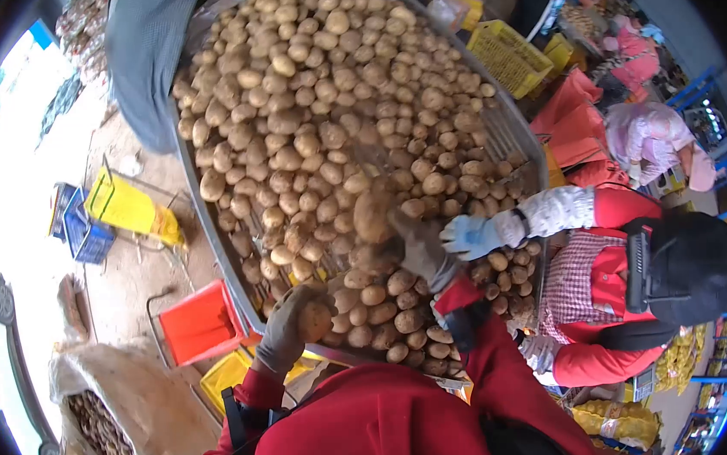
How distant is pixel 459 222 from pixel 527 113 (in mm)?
2288

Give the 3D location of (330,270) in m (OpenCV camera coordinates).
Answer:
(-0.080, 0.104, 0.632)

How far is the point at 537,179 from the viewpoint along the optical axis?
0.723 m

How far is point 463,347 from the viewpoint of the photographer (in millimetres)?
348

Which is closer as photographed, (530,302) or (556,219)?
(556,219)

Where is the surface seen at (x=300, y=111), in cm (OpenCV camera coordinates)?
(-16.0, -29.7, 61.9)

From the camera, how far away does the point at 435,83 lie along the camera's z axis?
679 millimetres

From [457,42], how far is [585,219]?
77.8 centimetres

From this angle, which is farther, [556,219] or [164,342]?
[164,342]

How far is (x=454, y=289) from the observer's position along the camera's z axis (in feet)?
1.312

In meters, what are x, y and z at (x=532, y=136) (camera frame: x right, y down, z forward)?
(0.554, -0.306, 0.707)

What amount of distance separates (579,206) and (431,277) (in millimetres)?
397

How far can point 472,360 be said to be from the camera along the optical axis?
1.161 feet

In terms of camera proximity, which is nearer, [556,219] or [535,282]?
[556,219]

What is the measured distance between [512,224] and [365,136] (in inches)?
16.82

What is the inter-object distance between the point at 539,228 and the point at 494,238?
11.4cm

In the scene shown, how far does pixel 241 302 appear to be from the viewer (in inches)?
21.29

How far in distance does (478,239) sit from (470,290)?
18.5 cm

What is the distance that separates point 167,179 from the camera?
1419 mm

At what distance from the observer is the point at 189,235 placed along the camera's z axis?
4.577 ft

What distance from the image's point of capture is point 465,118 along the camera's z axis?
640mm
